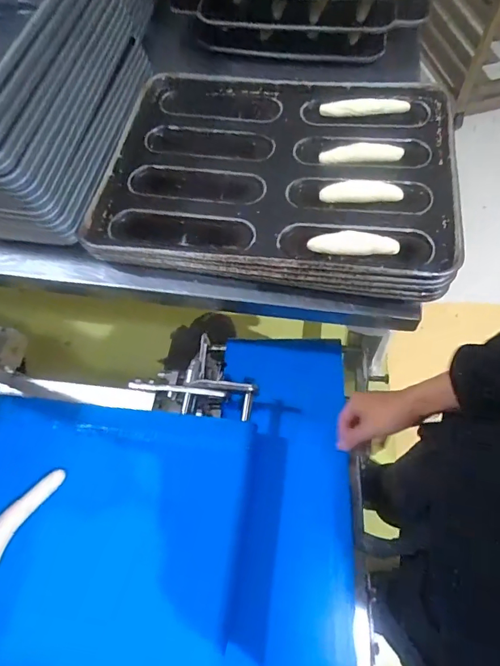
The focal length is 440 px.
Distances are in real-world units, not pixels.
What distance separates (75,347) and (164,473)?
3.687 ft

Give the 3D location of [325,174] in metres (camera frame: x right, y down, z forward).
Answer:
(0.122, -0.254, 0.655)

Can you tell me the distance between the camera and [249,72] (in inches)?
35.01

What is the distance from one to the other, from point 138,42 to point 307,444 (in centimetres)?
76.1

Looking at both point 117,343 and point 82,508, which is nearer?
point 82,508

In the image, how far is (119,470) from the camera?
26.39 inches

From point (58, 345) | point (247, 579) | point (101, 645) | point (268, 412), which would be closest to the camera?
point (101, 645)

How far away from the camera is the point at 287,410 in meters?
0.736

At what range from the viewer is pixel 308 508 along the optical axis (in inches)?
28.12

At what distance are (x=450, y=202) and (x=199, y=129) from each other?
44.1cm

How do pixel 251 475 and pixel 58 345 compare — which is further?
pixel 58 345

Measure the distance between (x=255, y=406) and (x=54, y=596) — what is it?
0.340 meters

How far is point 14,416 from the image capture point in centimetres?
68.8

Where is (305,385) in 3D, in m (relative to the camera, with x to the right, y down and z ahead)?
(0.099, 0.082, 0.749)

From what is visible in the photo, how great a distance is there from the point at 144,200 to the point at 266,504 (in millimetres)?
499

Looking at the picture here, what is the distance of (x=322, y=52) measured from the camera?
2.656ft

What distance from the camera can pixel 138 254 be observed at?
0.623m

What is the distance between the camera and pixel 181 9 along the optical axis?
86.5 centimetres

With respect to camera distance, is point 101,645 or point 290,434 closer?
point 101,645

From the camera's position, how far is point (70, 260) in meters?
0.702

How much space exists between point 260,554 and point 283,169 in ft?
1.901

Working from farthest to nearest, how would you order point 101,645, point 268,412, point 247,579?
point 268,412 > point 247,579 > point 101,645

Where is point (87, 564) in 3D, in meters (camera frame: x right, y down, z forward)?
(-0.201, 0.287, 0.634)
